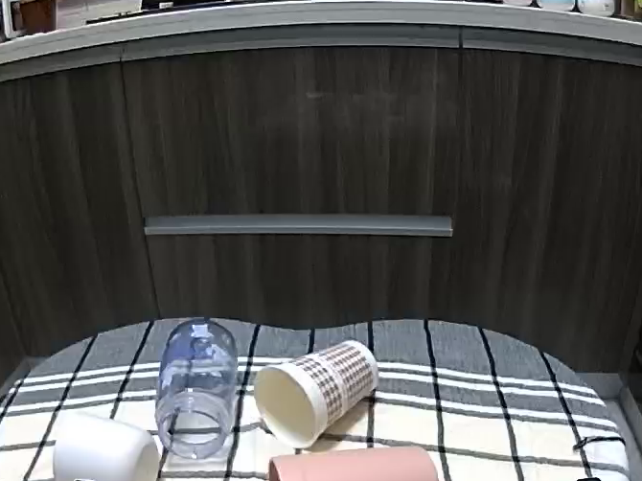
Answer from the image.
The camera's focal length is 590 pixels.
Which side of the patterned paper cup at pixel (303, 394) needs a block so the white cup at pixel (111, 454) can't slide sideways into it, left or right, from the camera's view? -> left
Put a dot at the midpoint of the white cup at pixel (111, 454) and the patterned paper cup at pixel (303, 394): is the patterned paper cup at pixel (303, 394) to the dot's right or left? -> right
